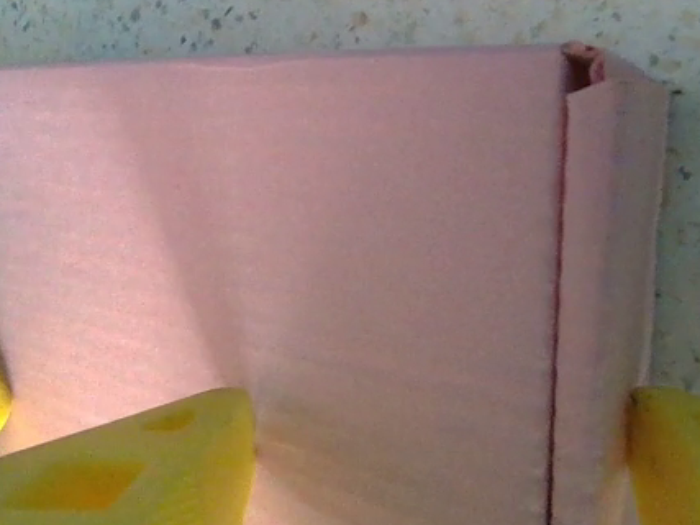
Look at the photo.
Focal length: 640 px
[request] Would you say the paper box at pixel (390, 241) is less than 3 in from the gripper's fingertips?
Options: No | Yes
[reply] Yes
